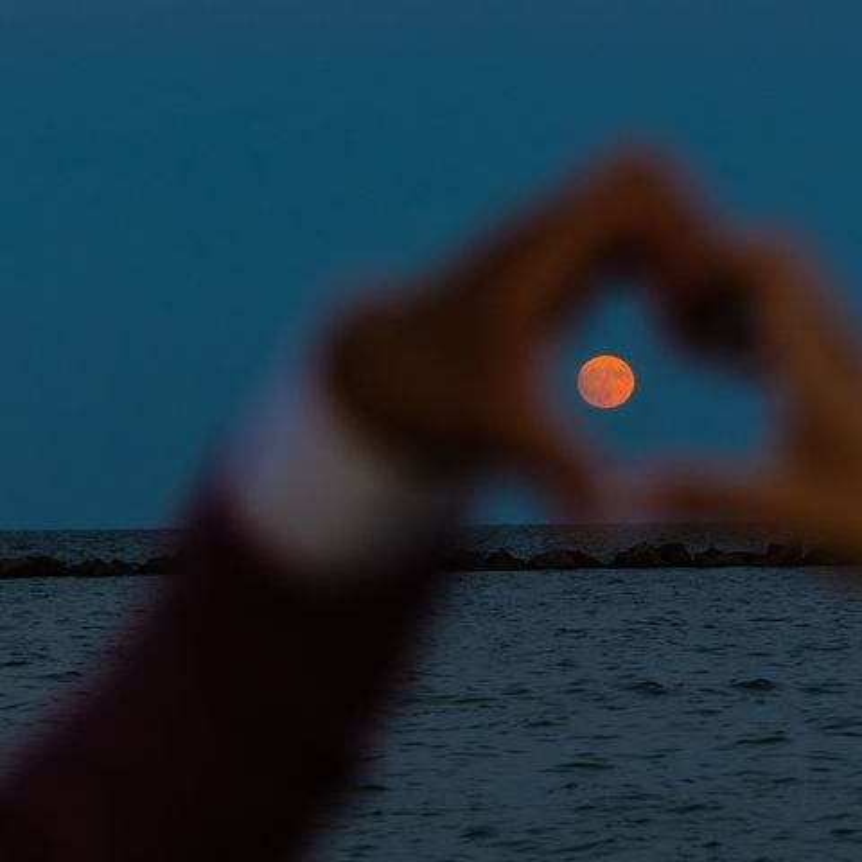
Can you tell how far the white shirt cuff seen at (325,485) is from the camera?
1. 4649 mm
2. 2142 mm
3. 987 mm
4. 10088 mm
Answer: 3
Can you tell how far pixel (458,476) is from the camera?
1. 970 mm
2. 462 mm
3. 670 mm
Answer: 1
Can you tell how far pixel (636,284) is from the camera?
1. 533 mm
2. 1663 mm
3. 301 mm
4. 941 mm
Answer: 4
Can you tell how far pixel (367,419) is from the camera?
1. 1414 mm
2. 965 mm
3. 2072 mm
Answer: 2
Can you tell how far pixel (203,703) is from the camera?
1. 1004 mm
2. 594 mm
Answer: 1
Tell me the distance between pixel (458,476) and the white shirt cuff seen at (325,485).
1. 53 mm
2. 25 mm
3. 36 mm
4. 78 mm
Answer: 1
